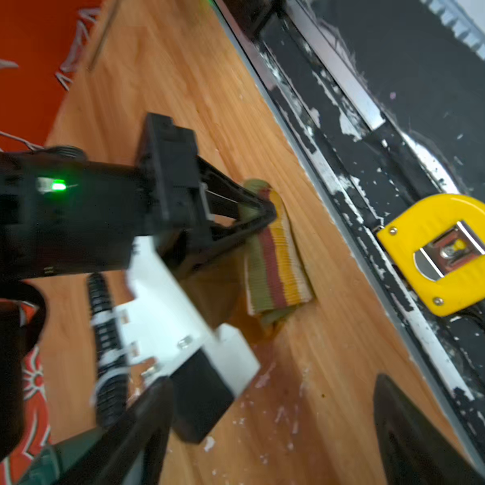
the olive sock located at 274,269 lateral position vs fingertips: right: 0.6 centimeters
Cam-frame fingertip up/down to face the tape measure located at 447,251: up
TCP to the olive sock located at 274,269 along tool axis: 10.0 centimeters
